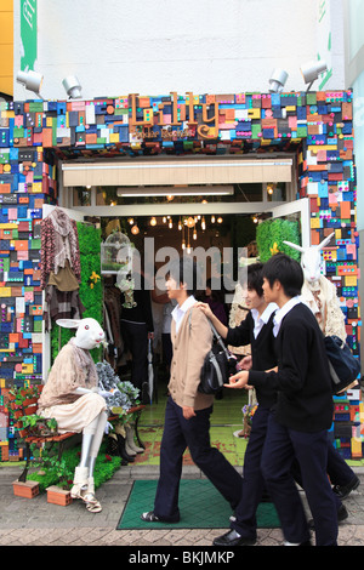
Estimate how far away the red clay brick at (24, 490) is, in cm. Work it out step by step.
Opposite edges: (12, 489), (39, 489)
Actual span ≈ 24.0 cm
Span in pixels = 39 - 12 = 27 px
Focal length ≈ 510 px
Distance = focal length * actual span / span in pixels = 510 * 24.0 / 27 = 453.3 cm
